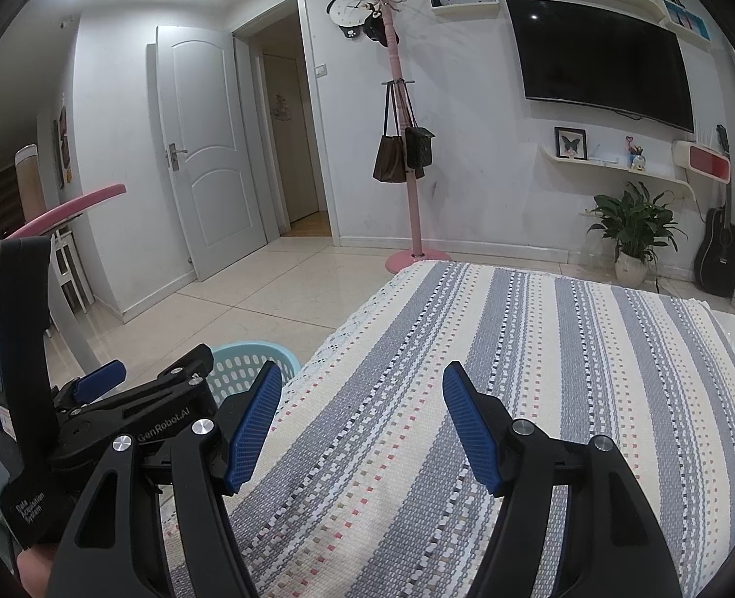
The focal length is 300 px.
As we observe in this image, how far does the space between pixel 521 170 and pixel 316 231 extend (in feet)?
5.898

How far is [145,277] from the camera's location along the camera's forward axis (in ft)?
5.229

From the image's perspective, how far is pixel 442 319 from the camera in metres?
0.432

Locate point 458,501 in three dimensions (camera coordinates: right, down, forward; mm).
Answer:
(74, 165, 196)

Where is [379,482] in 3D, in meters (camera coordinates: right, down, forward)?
(0.010, 0.159, 0.224)

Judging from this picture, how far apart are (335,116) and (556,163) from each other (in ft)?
4.495

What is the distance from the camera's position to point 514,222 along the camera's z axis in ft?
4.964

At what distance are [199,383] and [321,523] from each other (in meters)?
0.169

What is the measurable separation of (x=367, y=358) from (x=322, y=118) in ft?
6.141

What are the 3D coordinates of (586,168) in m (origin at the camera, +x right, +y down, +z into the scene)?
(1.161, -0.687, 1.155)

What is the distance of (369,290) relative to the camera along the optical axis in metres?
1.460

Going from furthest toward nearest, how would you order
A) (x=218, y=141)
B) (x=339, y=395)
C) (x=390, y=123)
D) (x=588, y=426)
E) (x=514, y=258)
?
(x=218, y=141) → (x=514, y=258) → (x=390, y=123) → (x=339, y=395) → (x=588, y=426)

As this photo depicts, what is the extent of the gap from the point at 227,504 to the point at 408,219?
178.4cm

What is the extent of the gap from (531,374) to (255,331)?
1.159 metres

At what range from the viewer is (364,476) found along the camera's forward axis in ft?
0.761

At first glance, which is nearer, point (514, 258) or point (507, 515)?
point (507, 515)

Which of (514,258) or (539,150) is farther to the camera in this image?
(514,258)

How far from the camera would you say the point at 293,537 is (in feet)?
0.583

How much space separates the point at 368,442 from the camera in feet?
0.871

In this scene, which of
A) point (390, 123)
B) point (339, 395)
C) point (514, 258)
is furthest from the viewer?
point (514, 258)

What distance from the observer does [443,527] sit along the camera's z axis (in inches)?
6.92

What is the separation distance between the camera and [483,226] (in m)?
1.611

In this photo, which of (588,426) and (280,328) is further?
(280,328)
